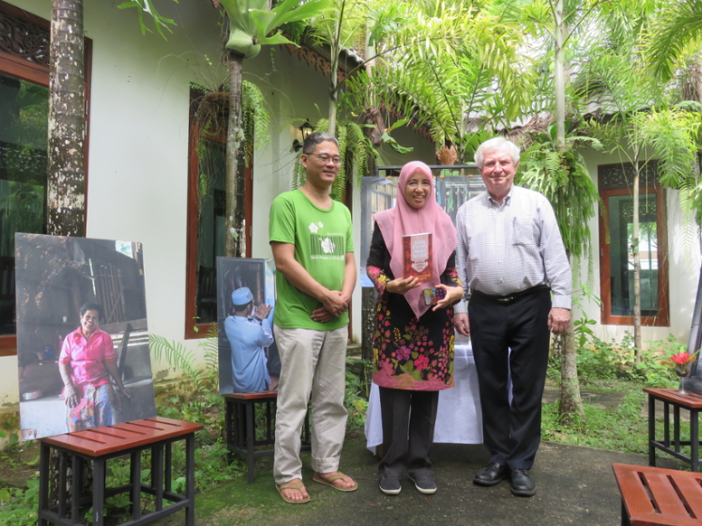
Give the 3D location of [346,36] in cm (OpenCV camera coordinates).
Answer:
(-4, -222, 522)

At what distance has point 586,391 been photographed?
6168mm

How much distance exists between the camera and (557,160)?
4347mm

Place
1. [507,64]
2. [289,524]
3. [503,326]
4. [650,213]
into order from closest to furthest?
[289,524] → [503,326] → [507,64] → [650,213]

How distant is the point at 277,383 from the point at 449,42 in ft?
10.6

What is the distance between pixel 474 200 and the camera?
3342 mm

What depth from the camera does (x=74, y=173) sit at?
2.61 m

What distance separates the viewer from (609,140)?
7.00 m

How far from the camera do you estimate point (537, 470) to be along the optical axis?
341cm

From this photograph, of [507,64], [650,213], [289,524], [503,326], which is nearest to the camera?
[289,524]

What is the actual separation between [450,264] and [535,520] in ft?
4.64

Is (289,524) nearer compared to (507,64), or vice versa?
(289,524)

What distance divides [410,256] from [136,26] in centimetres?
341

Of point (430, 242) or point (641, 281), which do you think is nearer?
point (430, 242)

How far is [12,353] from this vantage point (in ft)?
12.0

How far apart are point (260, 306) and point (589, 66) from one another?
229 inches

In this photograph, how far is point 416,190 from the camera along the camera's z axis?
9.78ft

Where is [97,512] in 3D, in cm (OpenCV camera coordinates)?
(-99, 98, 209)

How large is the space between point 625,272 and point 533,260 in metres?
6.16

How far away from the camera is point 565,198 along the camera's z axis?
4.49m

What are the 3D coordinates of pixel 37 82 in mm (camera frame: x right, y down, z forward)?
(-2344, -1350, 3979)

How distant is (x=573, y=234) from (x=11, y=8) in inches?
181

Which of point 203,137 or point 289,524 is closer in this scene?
point 289,524
